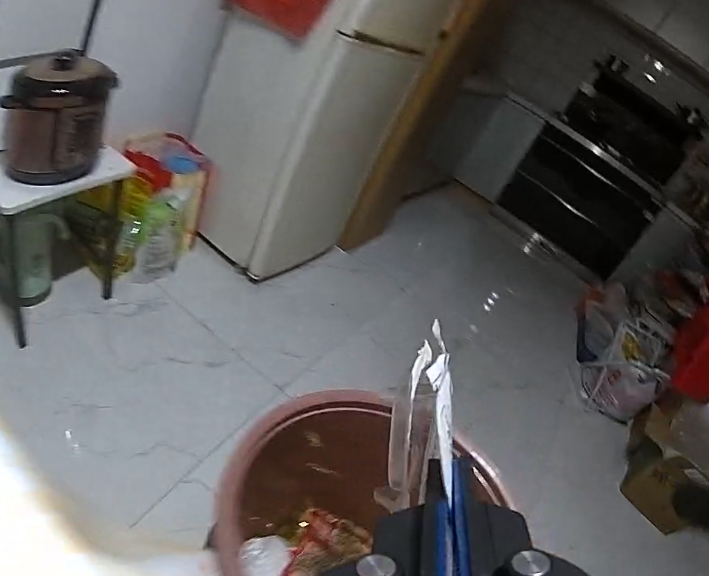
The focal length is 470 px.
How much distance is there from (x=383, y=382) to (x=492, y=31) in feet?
4.62

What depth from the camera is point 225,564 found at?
253 mm

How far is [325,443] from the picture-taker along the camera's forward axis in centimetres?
41.3

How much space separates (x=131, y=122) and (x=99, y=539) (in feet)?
5.07

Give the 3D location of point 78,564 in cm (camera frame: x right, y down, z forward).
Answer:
(-14.1, 12.1, 17.0)

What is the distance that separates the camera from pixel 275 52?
4.140ft

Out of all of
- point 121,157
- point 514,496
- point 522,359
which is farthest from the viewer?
point 522,359

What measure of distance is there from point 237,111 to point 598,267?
7.990 ft

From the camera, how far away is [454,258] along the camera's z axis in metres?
2.34

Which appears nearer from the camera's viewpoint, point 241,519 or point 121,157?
point 241,519

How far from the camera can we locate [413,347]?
5.447ft

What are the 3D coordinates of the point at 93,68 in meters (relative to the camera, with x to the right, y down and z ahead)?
(-0.616, -0.515, 0.881)

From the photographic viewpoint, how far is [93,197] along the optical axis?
1.23 meters

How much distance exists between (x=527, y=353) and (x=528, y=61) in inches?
88.66

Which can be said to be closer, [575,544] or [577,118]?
[575,544]

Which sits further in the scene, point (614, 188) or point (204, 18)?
point (614, 188)

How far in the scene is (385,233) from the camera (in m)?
2.26

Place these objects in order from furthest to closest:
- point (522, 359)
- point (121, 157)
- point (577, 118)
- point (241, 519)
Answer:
point (577, 118), point (522, 359), point (121, 157), point (241, 519)

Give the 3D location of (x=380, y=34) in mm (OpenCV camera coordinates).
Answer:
(40, -726, 1215)

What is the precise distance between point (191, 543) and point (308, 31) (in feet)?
4.23

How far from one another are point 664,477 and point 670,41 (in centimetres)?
265.7

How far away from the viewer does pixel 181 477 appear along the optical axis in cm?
98.3

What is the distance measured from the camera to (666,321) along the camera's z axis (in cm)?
203.7
